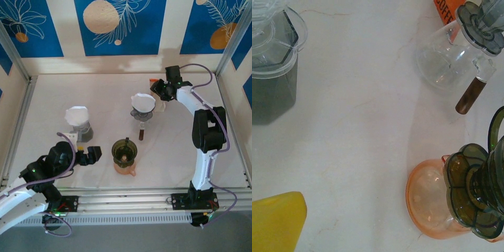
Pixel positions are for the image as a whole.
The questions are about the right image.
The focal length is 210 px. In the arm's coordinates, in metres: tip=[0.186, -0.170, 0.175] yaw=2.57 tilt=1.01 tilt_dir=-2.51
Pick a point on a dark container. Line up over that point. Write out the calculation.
Dark container: pixel (270, 98)
Going straight down, the gripper lands at: (332, 217)
Gap right in the image ≈ -0.081 m
Gap up in the image ≈ 0.095 m
Image right, in the arm's axes = (cos(yaw), sin(yaw)) = (cos(2.57), sin(2.57)) = (-0.841, 0.541)
Image up, in the arm's axes = (-sin(yaw), cos(yaw)) = (-0.541, -0.841)
Move = gap right × image right + gap up × image up = -0.081 × (-0.841, 0.541) + 0.095 × (-0.541, -0.841) = (0.017, -0.124) m
New position = tip + move = (0.186, -0.170) + (0.017, -0.124) = (0.203, -0.294) m
Length of the move = √(0.017² + (-0.124)²) = 0.125 m
Lined up before the move (within 0.02 m)? 0.125 ≥ 0.02, so no
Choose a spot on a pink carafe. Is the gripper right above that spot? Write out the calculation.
Pink carafe: pixel (429, 202)
Going straight down, the gripper lands at: (332, 217)
Gap right in the image ≈ 0.124 m
Gap up in the image ≈ 0.022 m
Image right, in the arm's axes = (cos(yaw), sin(yaw)) = (cos(2.57), sin(2.57)) = (-0.841, 0.541)
Image up, in the arm's axes = (-sin(yaw), cos(yaw)) = (-0.541, -0.841)
Move = gap right × image right + gap up × image up = 0.124 × (-0.841, 0.541) + 0.022 × (-0.541, -0.841) = (-0.116, 0.049) m
New position = tip + move = (0.186, -0.170) + (-0.116, 0.049) = (0.070, -0.121) m
Length of the move = √((-0.116)² + 0.049²) = 0.126 m
Lined up (within 0.02 m)? 0.126 ≥ 0.02, so no
